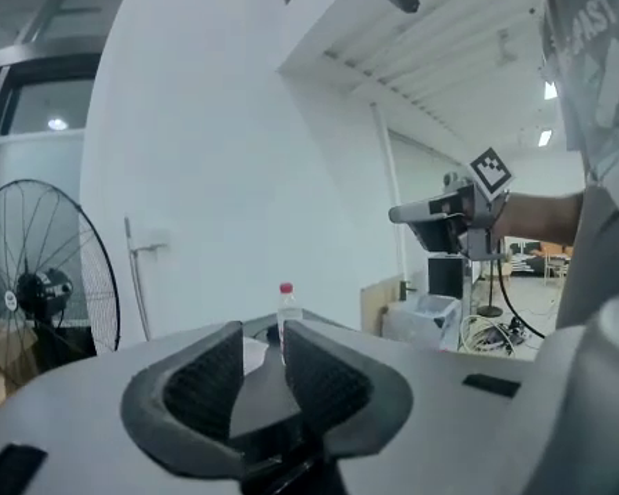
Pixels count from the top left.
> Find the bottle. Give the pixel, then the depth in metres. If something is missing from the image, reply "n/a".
<286, 306>, 0.53 m
